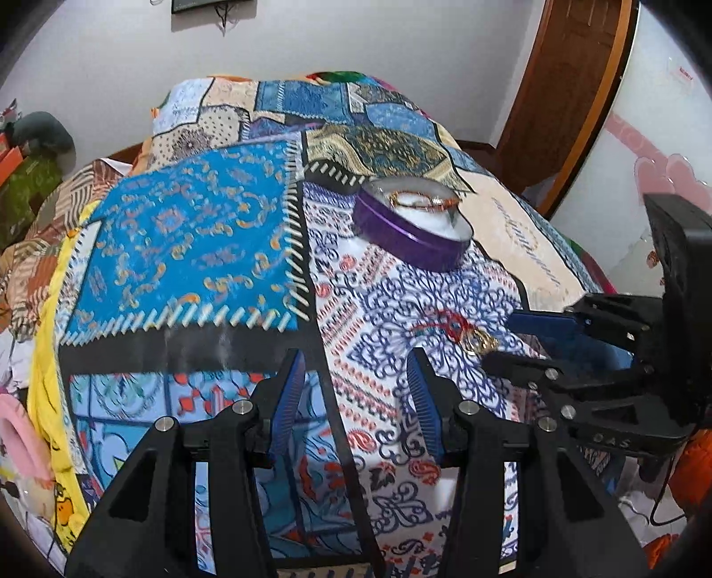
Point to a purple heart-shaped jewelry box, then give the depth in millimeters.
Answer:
[412, 231], 193 millimeters

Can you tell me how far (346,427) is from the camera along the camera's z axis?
13.4cm

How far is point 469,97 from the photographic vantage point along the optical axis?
1515 mm

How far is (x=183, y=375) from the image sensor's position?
123 mm

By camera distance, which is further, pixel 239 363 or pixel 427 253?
pixel 427 253

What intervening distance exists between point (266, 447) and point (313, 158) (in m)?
0.27

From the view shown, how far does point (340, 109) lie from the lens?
627 millimetres

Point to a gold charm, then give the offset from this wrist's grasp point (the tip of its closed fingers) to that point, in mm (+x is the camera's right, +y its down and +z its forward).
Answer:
(479, 342), offset (85, 3, 42)

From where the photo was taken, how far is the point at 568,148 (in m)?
1.22

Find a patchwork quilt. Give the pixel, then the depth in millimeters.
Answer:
[187, 236], 183 millimeters

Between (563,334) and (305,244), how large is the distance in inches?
7.93

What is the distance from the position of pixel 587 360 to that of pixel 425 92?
1.85 metres

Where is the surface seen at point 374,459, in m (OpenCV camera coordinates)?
(0.009, 0.090, 0.123)

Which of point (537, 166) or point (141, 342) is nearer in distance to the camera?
point (141, 342)

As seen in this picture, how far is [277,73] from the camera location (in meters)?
1.03

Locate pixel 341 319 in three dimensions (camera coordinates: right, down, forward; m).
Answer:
(-0.011, 0.022, 0.188)

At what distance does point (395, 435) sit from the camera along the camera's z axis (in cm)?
13.5

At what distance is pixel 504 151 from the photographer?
1771 mm

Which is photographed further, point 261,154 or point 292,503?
point 261,154

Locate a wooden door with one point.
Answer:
[565,89]

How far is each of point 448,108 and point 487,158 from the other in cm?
56.5
